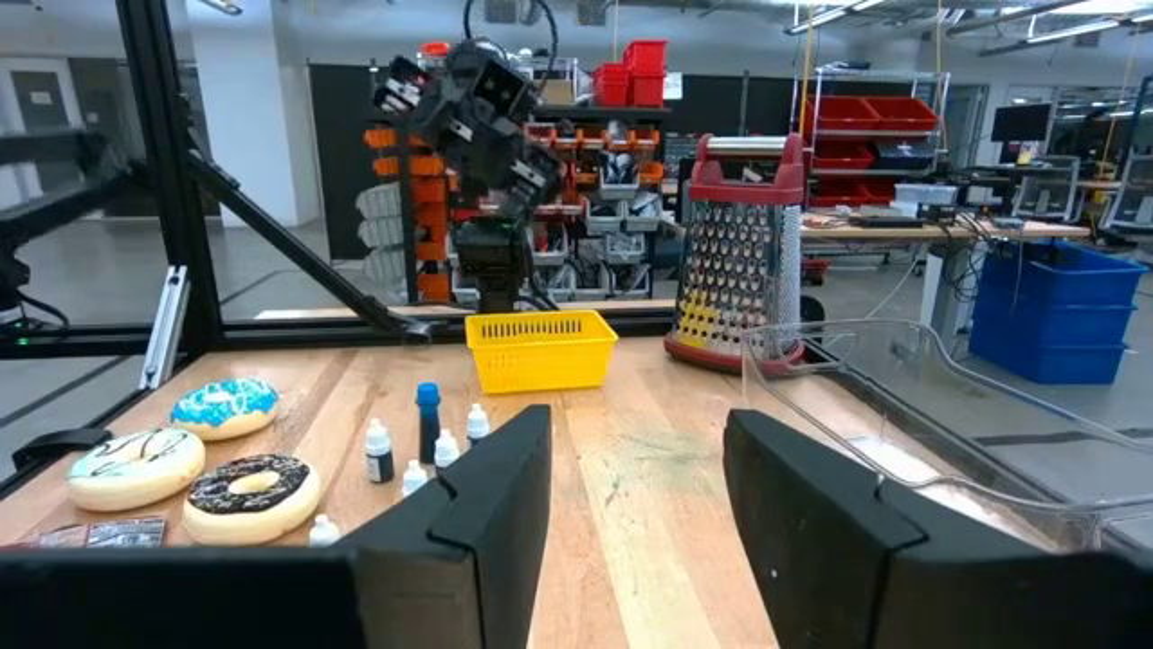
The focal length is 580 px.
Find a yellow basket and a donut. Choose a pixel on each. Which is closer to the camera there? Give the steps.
Yellow basket: at (543, 350), depth: about 59.4 cm
Donut: at (141, 466), depth: about 42.5 cm
Compare the depths: 42.5 < 59.4
Closer to the camera: donut
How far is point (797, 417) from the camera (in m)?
0.548
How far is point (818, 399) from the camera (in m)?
0.589
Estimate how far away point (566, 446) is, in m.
0.498
